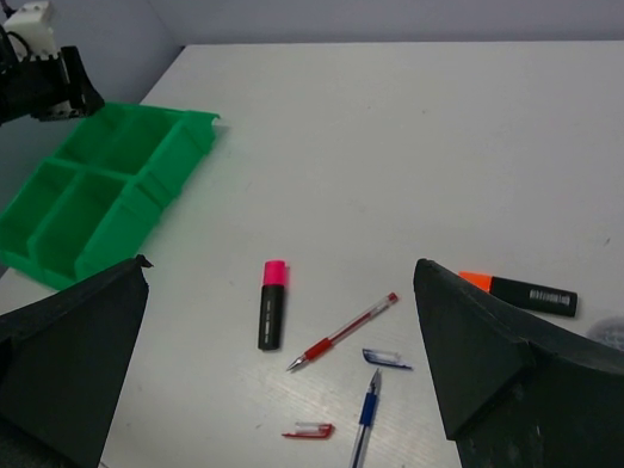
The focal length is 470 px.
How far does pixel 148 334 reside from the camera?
0.586 meters

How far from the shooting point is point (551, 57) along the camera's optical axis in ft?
1.970

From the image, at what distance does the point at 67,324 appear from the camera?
0.098 m

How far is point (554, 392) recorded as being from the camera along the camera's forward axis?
0.233 ft

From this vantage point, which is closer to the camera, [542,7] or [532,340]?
[532,340]

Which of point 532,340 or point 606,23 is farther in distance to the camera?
point 606,23

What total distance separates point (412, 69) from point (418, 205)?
247 mm

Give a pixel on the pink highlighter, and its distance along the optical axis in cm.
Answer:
(272, 307), 52.7 cm

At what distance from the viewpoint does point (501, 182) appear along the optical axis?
52.9cm

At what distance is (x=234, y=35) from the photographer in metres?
0.901

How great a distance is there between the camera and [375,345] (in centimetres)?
47.9

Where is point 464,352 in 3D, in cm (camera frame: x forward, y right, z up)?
(10.7, 3.4, -2.7)

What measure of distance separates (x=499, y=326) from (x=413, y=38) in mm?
722

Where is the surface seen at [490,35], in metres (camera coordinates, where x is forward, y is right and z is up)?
(0.661, 0.256, 0.285)

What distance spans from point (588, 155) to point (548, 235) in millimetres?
110

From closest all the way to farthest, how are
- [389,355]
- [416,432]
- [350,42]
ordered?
[416,432]
[389,355]
[350,42]

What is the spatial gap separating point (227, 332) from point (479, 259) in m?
0.291

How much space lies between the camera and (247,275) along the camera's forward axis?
0.583m
